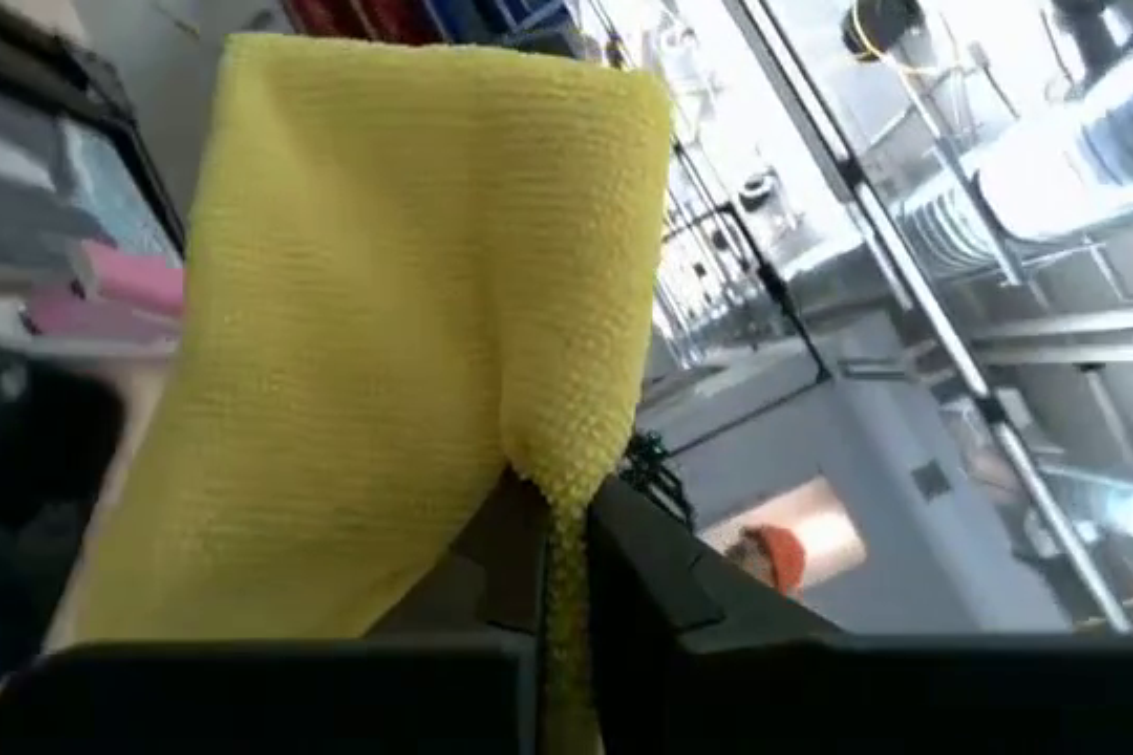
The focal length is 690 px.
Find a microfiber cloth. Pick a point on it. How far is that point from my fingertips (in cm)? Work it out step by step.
Where the fingertips would meet: at (567, 496), depth ≈ 10.9 cm
Microfiber cloth: at (424, 233), depth ≈ 10.4 cm
Forward = object depth - fingertip depth = 10.4 - 10.9 = -0.5 cm
Right of the fingertips ≈ -2.2 cm
Down from the fingertips ≈ -4.1 cm
Total distance = √(forward² + right² + down²) = √((-0.5)² + (-2.2)² + (-4.1)²) = 4.7 cm
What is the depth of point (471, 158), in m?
0.101
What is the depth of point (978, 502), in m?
2.627
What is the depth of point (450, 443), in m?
0.100
